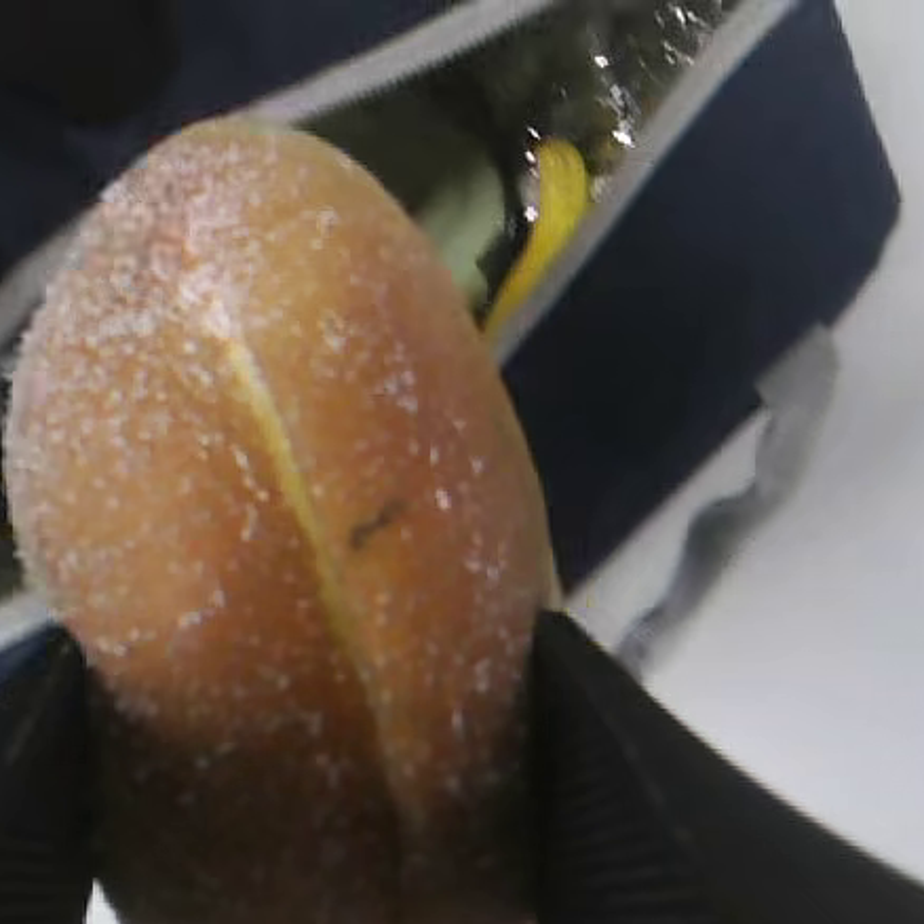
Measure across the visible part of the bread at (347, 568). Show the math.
Actual span: about 5.1 cm
Edges: (76, 637), (545, 519)
Span in the image = sqrt((545 - 76)^2 + (637 - 519)^2) = 484 px
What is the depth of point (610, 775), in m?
0.09
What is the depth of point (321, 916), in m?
0.10
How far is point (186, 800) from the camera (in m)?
0.10
